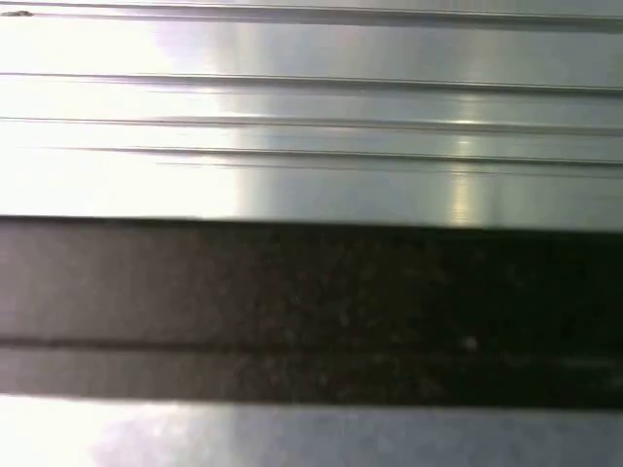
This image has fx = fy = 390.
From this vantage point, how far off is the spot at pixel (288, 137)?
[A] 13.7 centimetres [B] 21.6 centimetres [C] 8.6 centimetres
B
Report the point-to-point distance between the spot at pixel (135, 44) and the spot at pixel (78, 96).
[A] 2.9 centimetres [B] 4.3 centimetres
B
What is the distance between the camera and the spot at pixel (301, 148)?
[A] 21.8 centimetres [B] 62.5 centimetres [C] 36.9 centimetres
A
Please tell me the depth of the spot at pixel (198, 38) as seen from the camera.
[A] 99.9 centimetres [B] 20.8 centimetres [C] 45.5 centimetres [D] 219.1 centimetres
B
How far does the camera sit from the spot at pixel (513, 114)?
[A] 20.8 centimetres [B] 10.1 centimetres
A
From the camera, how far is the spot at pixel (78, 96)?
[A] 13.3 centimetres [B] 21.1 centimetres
B
